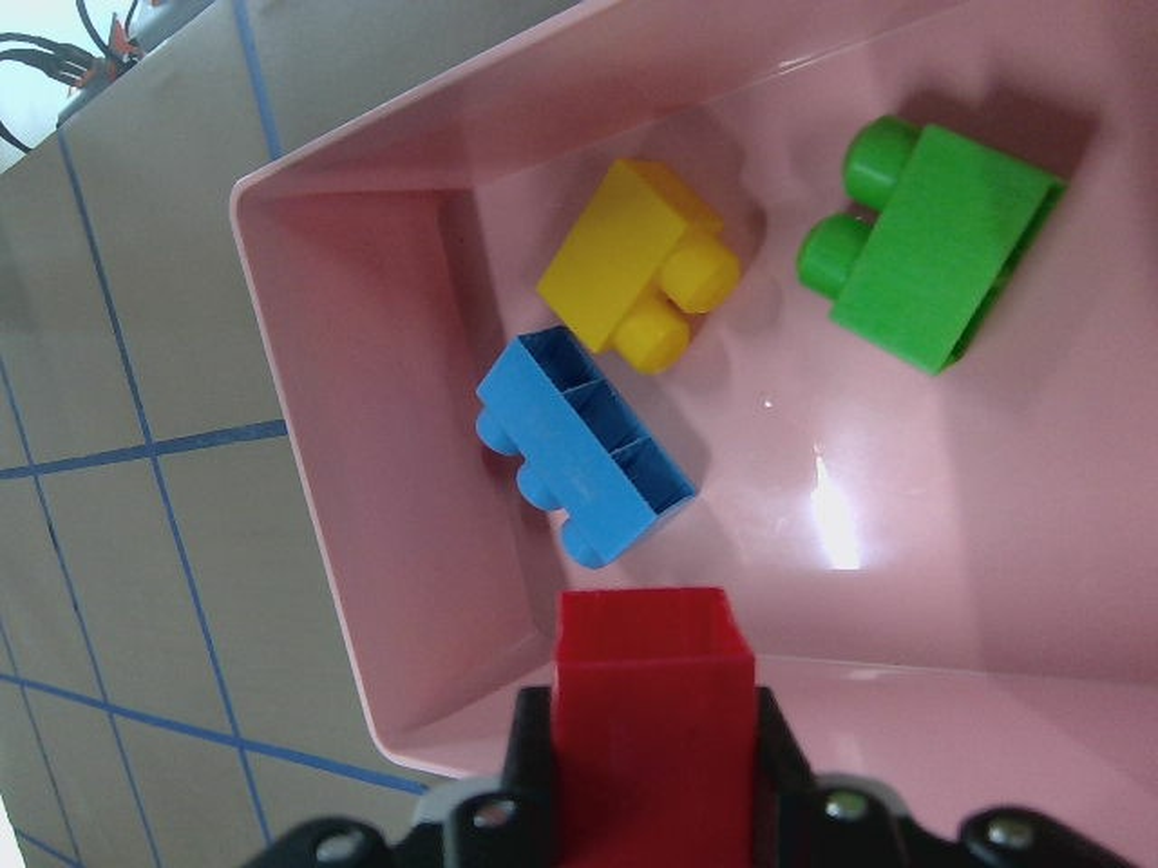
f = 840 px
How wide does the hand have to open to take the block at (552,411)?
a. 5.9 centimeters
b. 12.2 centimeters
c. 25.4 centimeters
a
